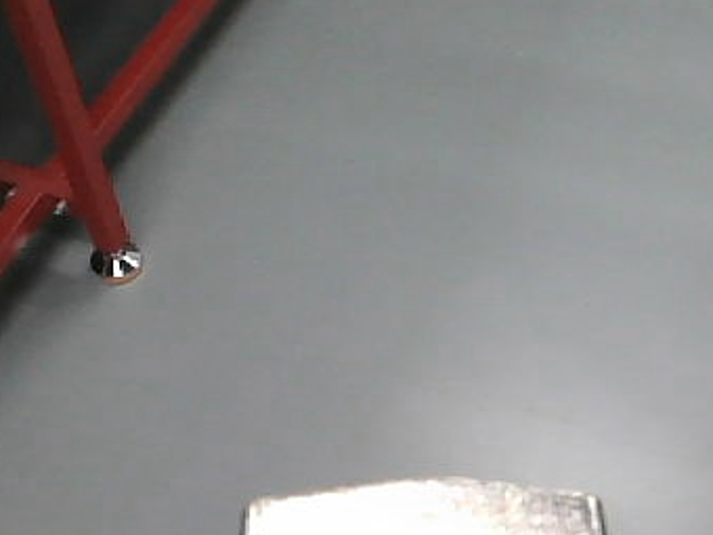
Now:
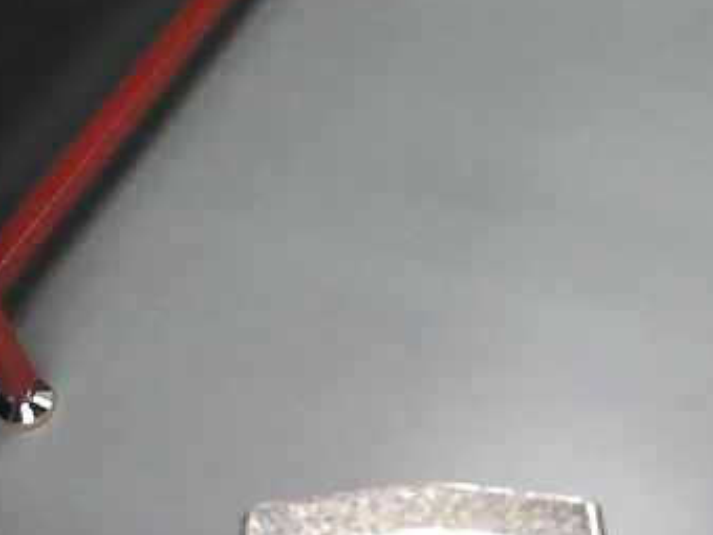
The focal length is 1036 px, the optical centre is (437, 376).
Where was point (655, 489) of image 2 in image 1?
[683, 367]
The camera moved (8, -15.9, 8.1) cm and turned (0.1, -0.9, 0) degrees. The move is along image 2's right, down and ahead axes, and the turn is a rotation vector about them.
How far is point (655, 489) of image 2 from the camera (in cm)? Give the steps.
Same point in image 1: (683, 367)
Lens distortion: small
Corrected for the turn = (683, 367) rotated by (-0.1, 0.9, 0) degrees = (700, 369)
Disparity in y = 369 - 489 = -120 px
Pixels from centre = 369 - 376 = -7 px
Depth = (focal length · move down - pixels from centre · move ahead) / disparity = (1036 · (-15.9) - (-7) · 8.1) / (-120) = (-16472.4 - (-56.7)) / (-120) = -16415.7 / (-120) = 136.8 cm
